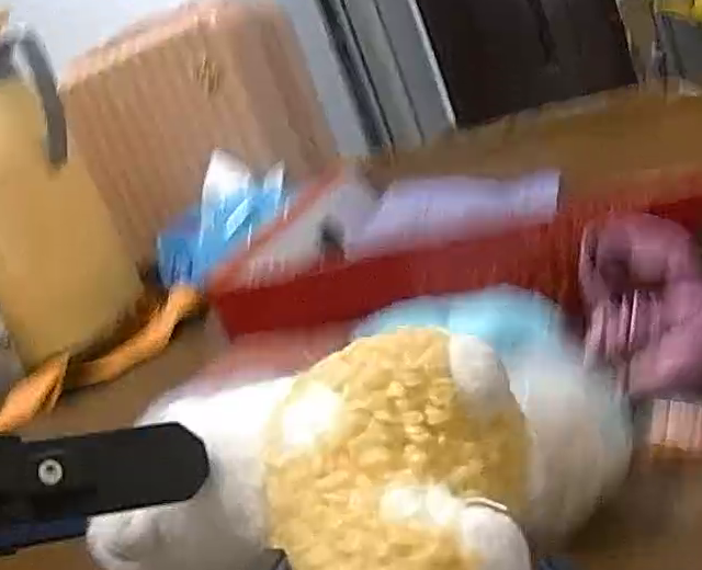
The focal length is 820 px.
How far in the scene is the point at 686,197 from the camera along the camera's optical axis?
1.098ft

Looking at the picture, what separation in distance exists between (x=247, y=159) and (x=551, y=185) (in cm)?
32.3

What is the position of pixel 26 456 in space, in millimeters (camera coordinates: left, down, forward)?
(59, 30, 137)

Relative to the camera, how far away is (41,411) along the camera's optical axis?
23.20 inches

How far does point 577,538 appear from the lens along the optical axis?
0.254 metres

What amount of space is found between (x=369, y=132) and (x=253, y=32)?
3252mm

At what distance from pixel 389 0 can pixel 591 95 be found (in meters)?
1.343

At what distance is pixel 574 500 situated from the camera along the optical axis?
9.48 inches

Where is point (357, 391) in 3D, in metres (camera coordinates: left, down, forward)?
(-0.001, 0.018, 0.139)

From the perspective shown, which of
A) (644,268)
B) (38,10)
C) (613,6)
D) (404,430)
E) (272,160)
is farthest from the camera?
(613,6)

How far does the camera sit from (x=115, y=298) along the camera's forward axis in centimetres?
71.8

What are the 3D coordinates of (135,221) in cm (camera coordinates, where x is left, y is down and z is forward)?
(22.2, -6.8, 82.4)

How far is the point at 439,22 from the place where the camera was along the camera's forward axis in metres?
4.868

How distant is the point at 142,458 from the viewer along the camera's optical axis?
0.156 meters

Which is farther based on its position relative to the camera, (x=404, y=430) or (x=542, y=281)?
(x=542, y=281)

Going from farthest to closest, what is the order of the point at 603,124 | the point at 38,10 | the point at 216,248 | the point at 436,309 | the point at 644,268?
the point at 38,10 > the point at 216,248 > the point at 603,124 > the point at 436,309 > the point at 644,268

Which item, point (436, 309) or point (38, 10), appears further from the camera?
point (38, 10)

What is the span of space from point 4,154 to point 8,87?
0.206 ft

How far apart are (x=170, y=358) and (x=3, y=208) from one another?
0.740 ft

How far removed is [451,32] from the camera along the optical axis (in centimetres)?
487.3

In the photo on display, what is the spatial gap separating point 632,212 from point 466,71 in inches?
189.29

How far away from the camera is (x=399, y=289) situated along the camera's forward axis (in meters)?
0.404

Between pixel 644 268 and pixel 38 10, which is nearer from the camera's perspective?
pixel 644 268
